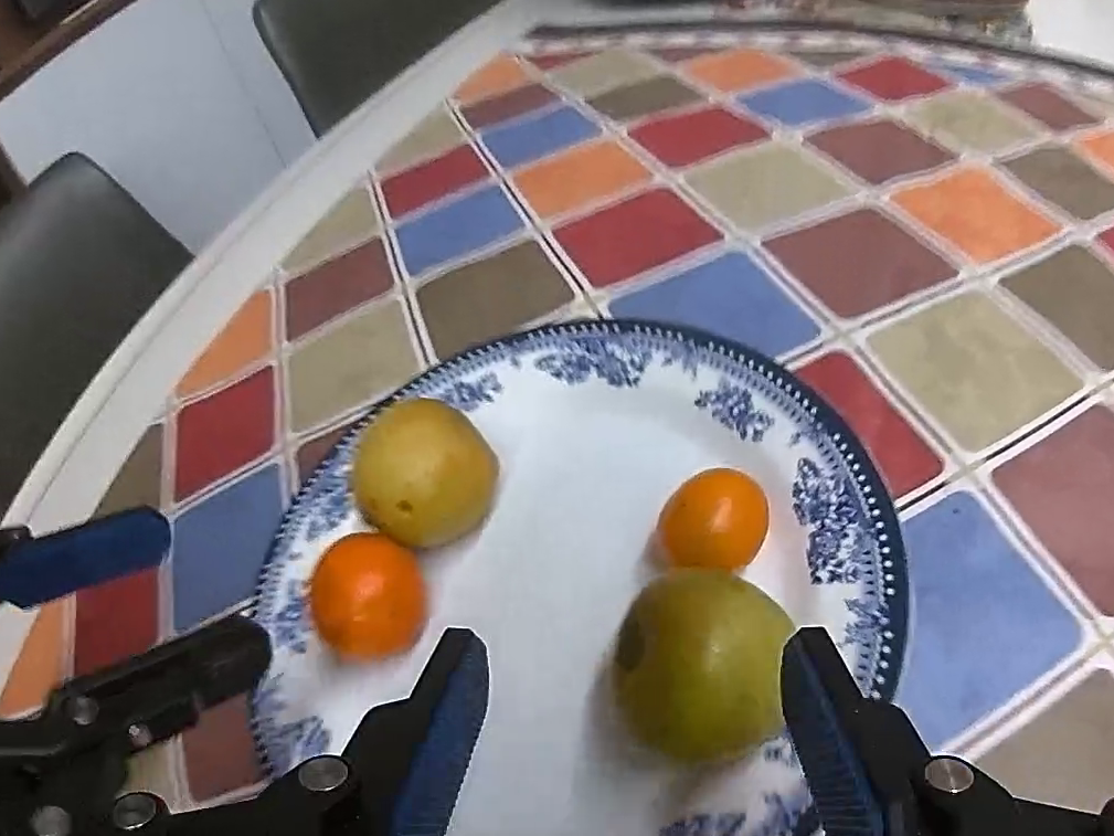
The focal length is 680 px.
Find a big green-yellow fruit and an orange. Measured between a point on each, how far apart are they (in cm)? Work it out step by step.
Big green-yellow fruit: pixel (700, 638), depth ≈ 14.7 cm
Orange: pixel (369, 594), depth ≈ 18.5 cm
Difference in the image plane ≈ 9.2 cm
Depth difference = 18.5 - 14.7 = 3.8 cm
Distance = √(difference in the image plane² + depth difference²) = √(9.2² + 3.8²) = 10.0 cm
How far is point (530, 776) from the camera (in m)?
0.18
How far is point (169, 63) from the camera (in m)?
0.69
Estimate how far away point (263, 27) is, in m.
0.57
